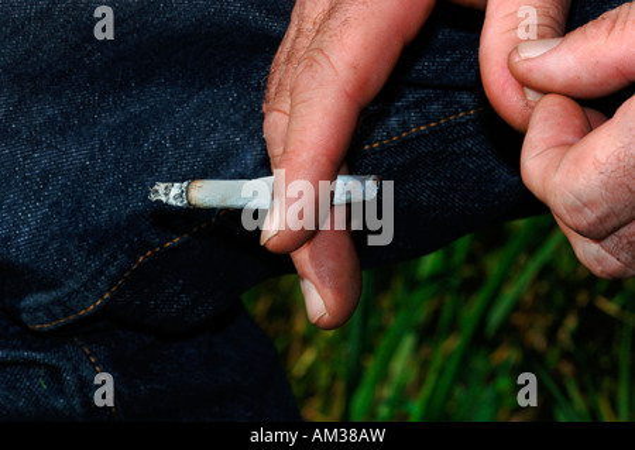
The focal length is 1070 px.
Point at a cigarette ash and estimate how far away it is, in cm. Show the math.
Location: (170, 193)
Edges: (150, 192), (186, 195)
Apparent size = √((186 - 150)² + (195 - 192)²) = 36 px
Physical size ≈ 1.1 cm
Depth = focal length · physical size / apparent size = 1070 · 1.1 / 36 = 32.7 cm
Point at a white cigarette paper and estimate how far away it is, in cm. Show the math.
Location: (254, 192)
Edges: (150, 195), (378, 186)
Apparent size = √((378 - 150)² + (195 - 186)²) = 228 px
Physical size ≈ 6.7 cm
Depth = focal length · physical size / apparent size = 1070 · 6.7 / 228 = 31.4 cm
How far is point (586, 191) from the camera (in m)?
0.28
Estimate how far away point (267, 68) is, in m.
0.34
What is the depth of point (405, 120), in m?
0.33
